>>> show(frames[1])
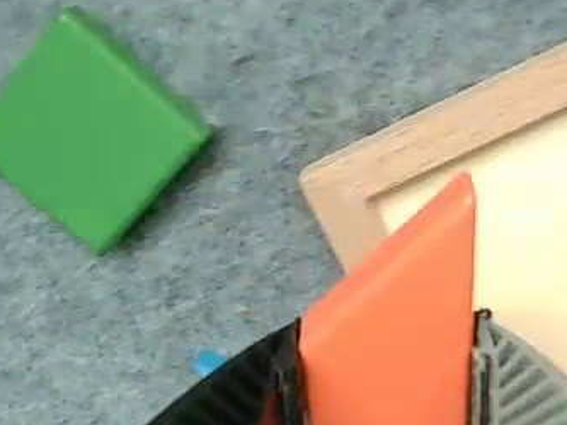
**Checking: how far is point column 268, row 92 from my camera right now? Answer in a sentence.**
It's roughly 0.157 metres from the lens.

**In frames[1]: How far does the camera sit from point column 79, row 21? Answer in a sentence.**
I'd estimate 0.149 metres.

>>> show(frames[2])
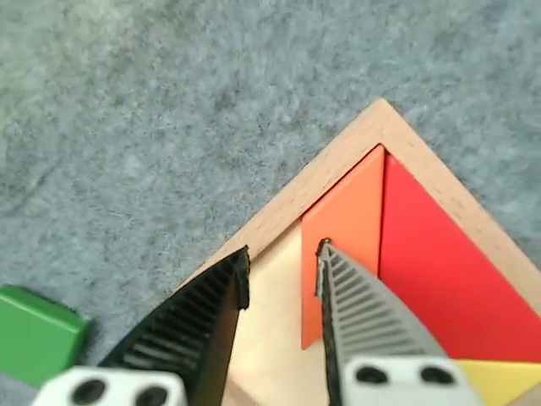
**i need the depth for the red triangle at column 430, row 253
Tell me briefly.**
0.124 metres, roughly.

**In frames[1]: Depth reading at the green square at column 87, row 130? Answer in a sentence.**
It's about 0.154 metres away.

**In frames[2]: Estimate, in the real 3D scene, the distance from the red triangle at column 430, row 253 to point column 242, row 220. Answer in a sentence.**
It's about 0.064 metres.

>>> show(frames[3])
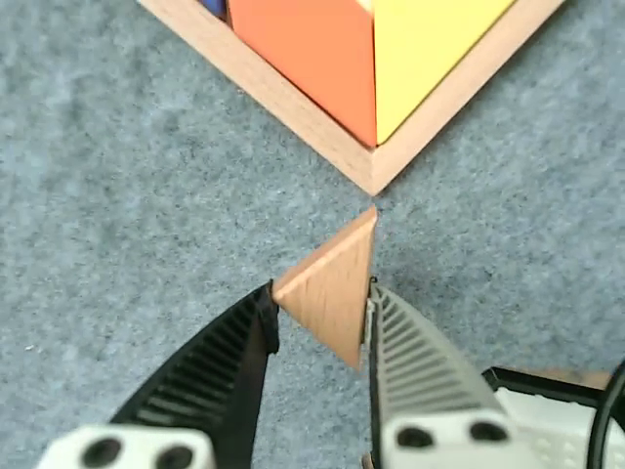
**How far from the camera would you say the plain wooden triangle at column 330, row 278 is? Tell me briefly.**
About 0.118 metres from the camera.

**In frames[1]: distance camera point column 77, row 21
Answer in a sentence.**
It's 0.149 metres away.

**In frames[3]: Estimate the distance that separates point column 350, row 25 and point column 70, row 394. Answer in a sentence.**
That's roughly 0.176 metres.

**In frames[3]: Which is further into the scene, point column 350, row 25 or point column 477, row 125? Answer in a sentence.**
Point column 477, row 125 lies farther out.

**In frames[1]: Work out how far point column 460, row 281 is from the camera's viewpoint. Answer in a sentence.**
The depth is 0.123 metres.

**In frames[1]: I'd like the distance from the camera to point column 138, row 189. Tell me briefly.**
Roughly 0.157 metres.

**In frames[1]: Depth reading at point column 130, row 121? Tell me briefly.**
Depth: 0.153 metres.

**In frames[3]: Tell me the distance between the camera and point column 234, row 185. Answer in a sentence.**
It's roughly 0.143 metres from the lens.

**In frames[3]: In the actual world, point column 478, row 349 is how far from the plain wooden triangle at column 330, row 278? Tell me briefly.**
roughly 0.086 metres

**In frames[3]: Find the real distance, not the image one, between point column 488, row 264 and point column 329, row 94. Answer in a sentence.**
It's about 0.082 metres.

